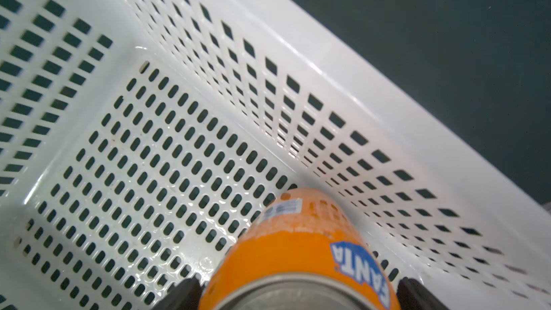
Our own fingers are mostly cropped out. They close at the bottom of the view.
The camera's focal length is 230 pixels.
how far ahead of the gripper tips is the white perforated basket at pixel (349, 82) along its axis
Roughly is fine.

0.01 meters

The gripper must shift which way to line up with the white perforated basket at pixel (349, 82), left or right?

right

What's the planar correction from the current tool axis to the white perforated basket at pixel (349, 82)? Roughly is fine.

right: 0.02 meters, up: 0.08 meters

